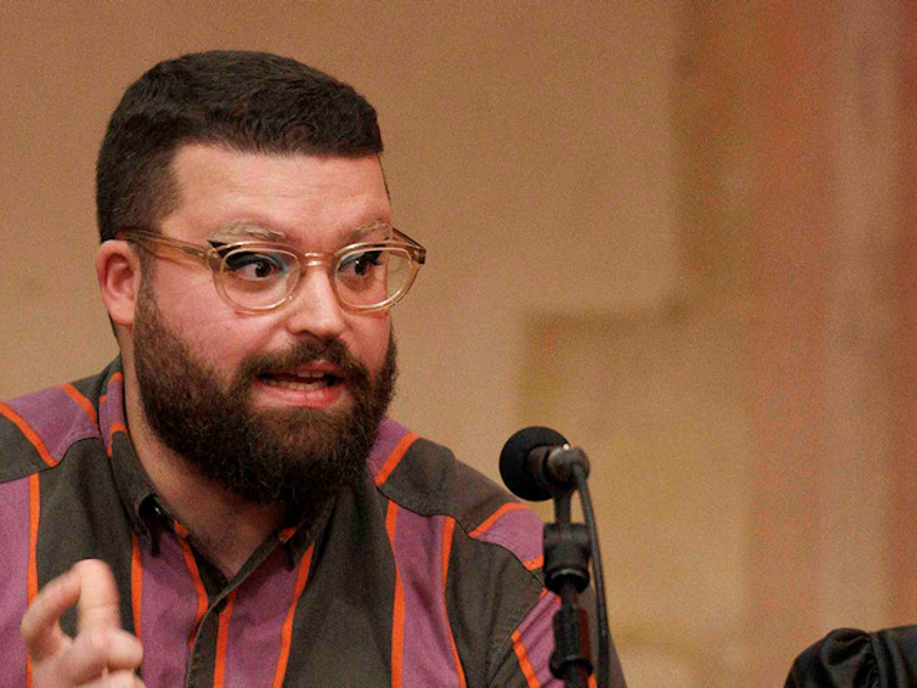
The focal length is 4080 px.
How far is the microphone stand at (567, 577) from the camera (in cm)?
389.6
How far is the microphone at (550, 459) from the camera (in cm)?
407.8
